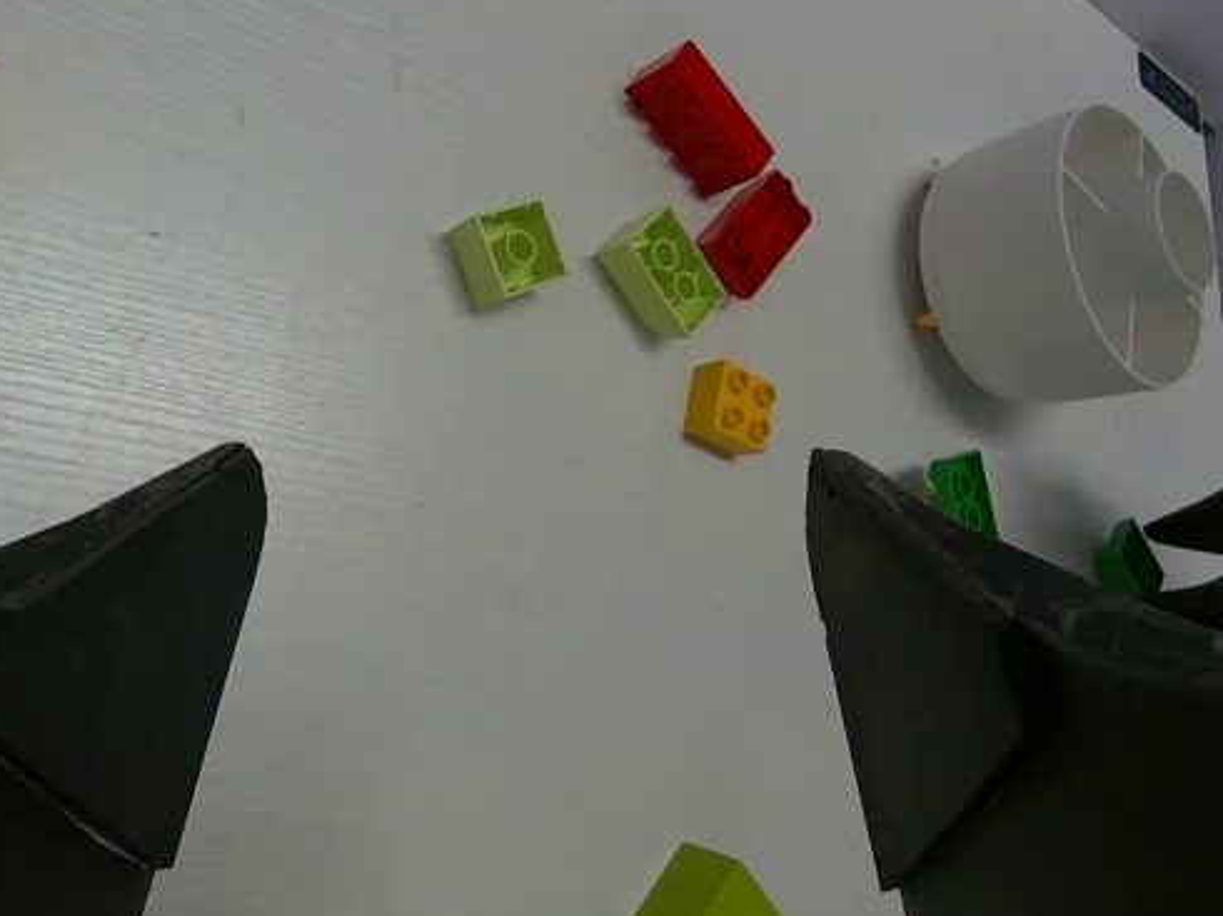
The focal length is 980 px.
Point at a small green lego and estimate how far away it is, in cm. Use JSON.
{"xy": [660, 265], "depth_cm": 40.0}
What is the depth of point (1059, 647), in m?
0.074
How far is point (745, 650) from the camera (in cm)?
41.5
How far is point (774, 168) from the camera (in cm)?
48.4
